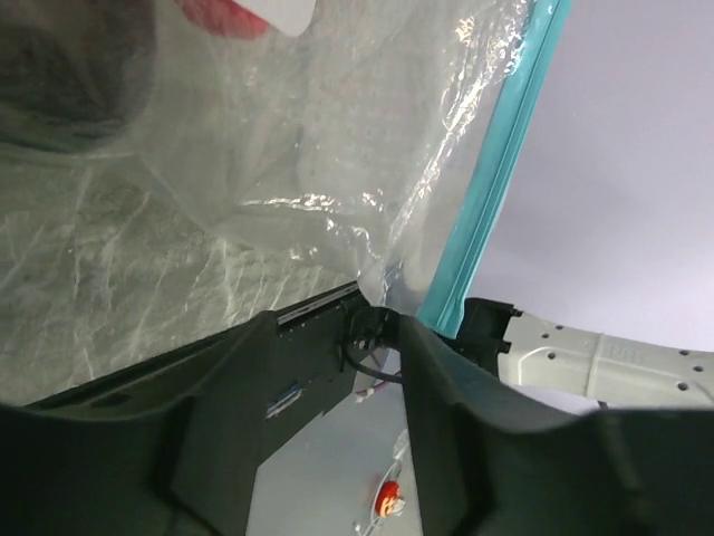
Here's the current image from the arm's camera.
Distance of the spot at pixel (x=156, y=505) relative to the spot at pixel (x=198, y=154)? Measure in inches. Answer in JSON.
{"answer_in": 7.1}
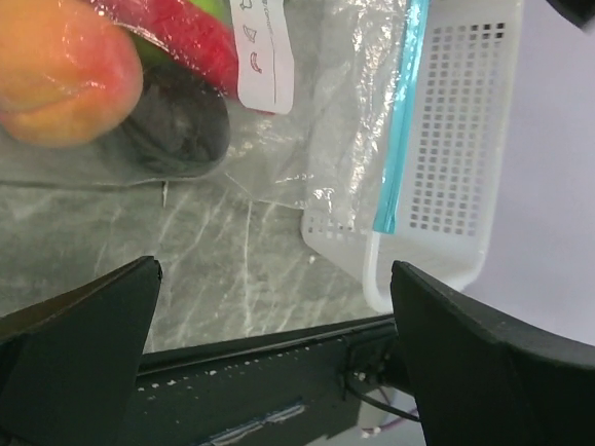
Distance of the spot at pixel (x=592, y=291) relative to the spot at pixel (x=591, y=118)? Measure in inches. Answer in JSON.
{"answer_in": 11.0}
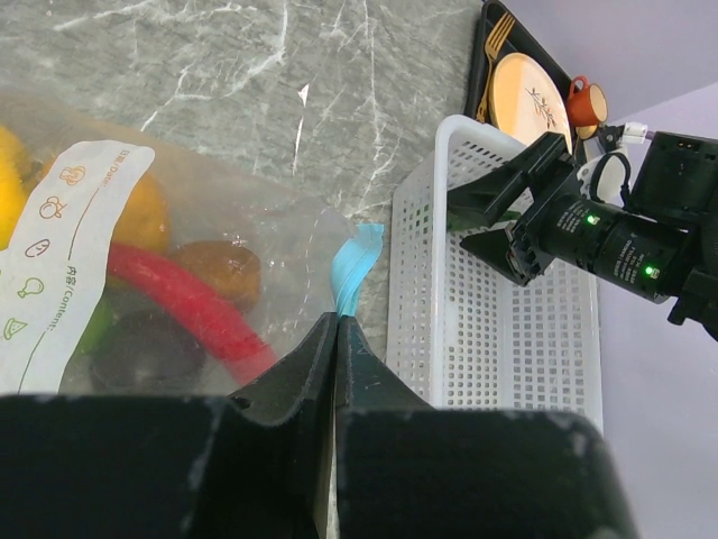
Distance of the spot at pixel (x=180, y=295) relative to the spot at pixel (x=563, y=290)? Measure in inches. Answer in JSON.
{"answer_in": 16.9}
